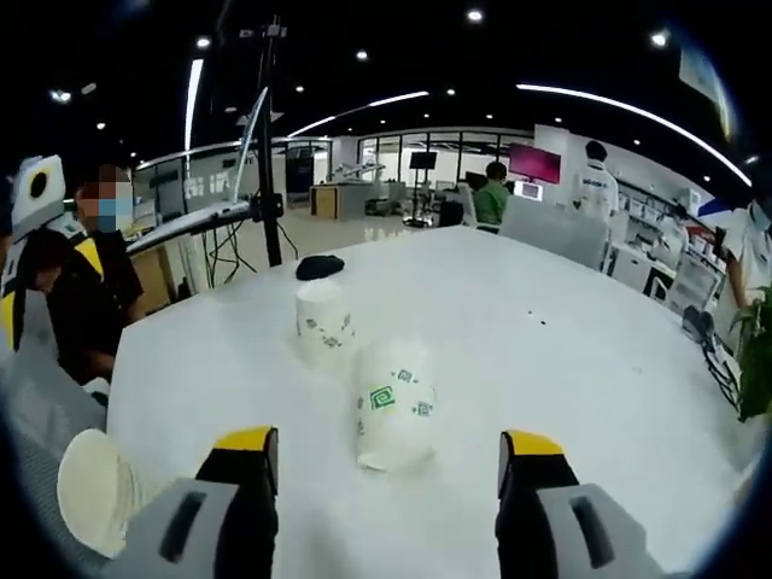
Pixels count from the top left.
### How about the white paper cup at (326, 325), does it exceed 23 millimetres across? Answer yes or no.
yes

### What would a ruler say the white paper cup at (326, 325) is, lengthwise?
94 millimetres

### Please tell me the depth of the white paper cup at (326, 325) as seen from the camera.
237 millimetres

